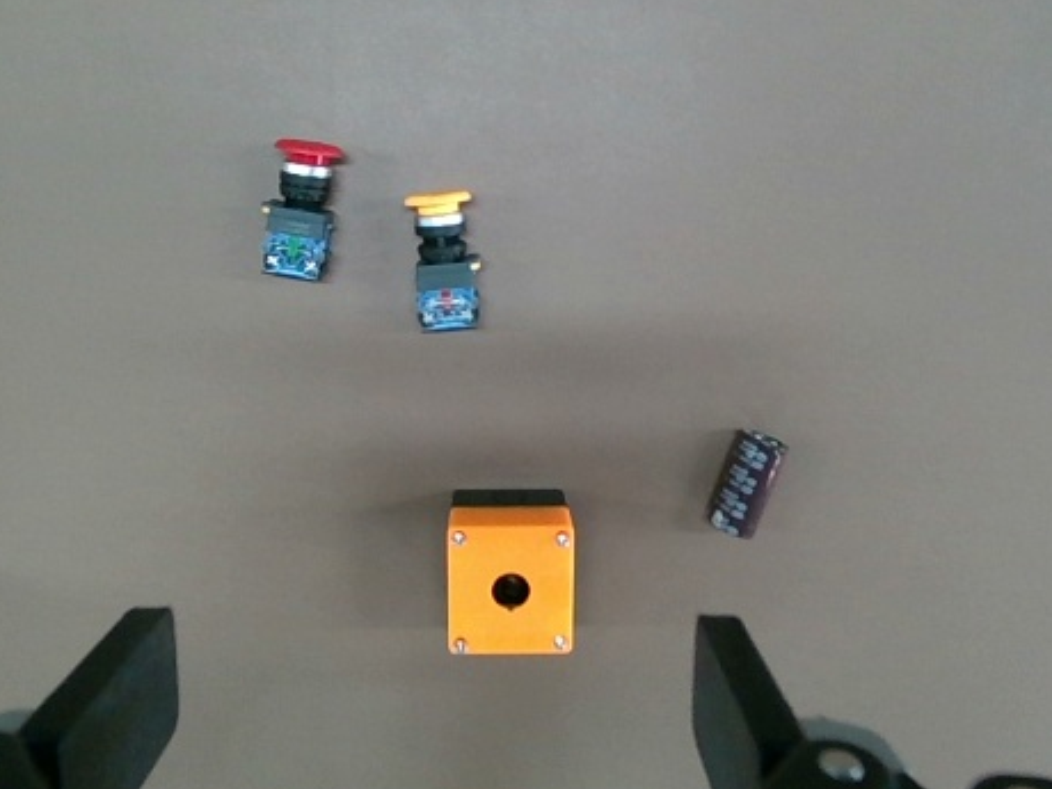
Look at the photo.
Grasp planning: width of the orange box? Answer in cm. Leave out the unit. 7.0
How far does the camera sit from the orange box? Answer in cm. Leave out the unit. 50.0
